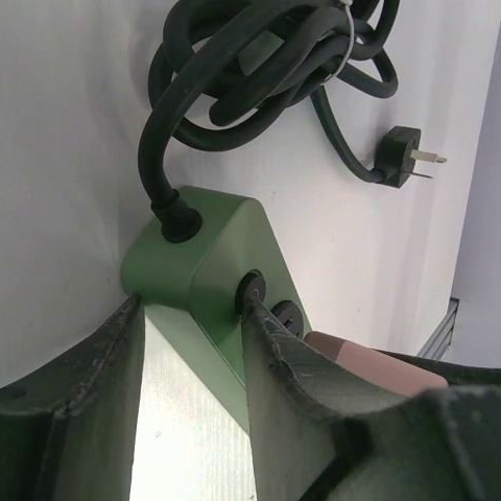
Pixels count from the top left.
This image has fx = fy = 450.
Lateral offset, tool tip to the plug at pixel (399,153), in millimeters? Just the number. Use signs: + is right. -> 133
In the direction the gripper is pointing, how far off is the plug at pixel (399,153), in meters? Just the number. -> 0.152
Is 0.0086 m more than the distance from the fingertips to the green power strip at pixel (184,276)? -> No.
